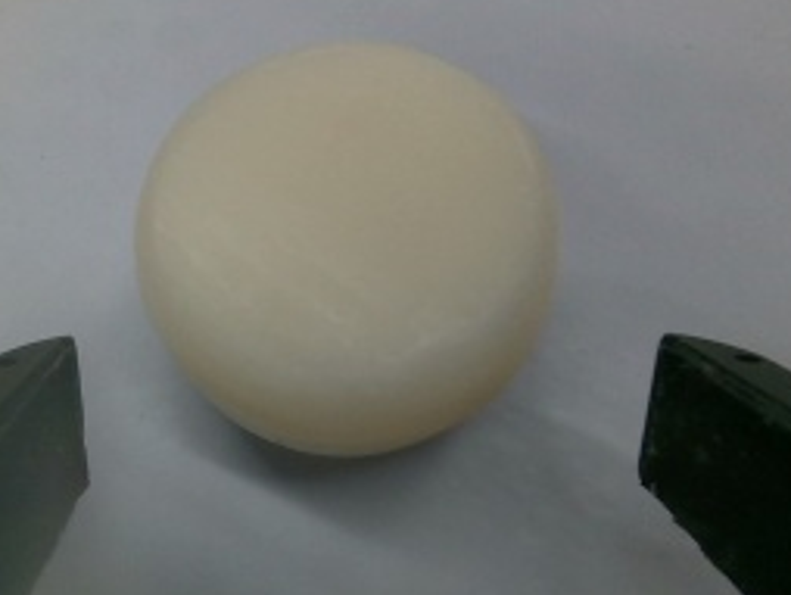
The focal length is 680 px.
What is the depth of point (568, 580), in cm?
11.6
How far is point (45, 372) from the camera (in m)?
0.084
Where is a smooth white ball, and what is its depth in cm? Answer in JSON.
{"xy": [350, 222], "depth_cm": 9.9}
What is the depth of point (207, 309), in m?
0.097
